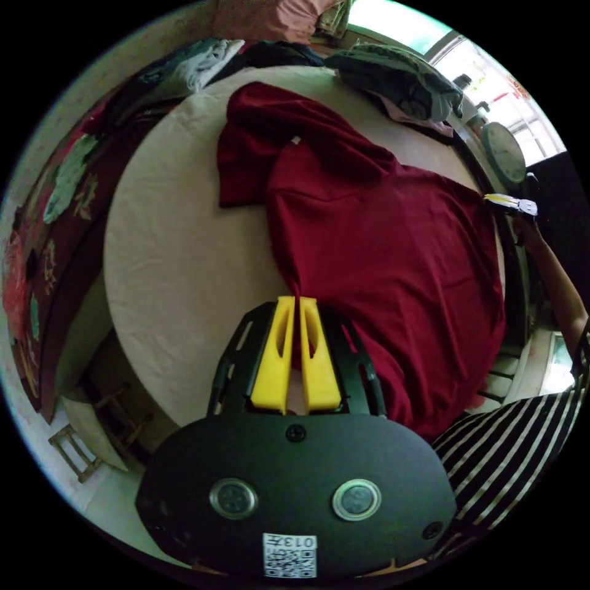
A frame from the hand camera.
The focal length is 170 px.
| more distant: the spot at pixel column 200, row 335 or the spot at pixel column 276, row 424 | spot at pixel column 200, row 335 |
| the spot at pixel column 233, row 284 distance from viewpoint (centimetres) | 18.6 |
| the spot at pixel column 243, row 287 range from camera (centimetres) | 18.8 |
